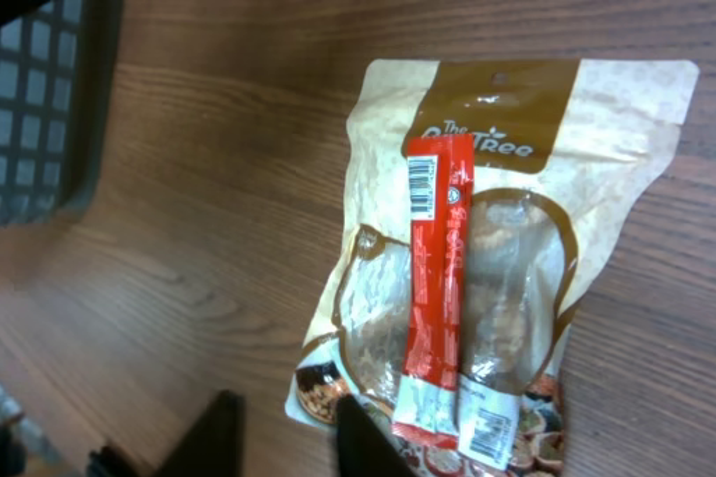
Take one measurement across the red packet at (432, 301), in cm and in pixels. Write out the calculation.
True size ≈ 15.6 cm
Endpoints: (424, 444), (442, 135)
Size in the image = √((442 − 424)² + (444 − 135)²) = 310 px
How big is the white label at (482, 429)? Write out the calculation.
True size ≈ 3.7 cm
Endpoints: (476, 460), (492, 389)
Size in the image = √((492 − 476)² + (460 − 389)²) = 73 px
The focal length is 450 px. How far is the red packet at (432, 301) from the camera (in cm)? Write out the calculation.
Distance from the camera = focal length × true size ÷ size in the image = 450 × 15.6 ÷ 310 = 22.6 cm
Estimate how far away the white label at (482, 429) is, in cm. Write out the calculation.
Distance from the camera = focal length × true size ÷ size in the image = 450 × 3.7 ÷ 73 = 22.8 cm
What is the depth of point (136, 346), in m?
0.409
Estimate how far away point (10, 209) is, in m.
0.375
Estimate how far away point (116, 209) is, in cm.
41.7
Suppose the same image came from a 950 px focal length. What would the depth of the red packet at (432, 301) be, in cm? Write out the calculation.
Distance from the camera = focal length × true size ÷ size in the image = 950 × 15.6 ÷ 310 = 47.8 cm
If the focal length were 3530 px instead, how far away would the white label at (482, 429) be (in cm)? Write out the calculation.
Distance from the camera = focal length × true size ÷ size in the image = 3530 × 3.7 ÷ 73 = 178.9 cm
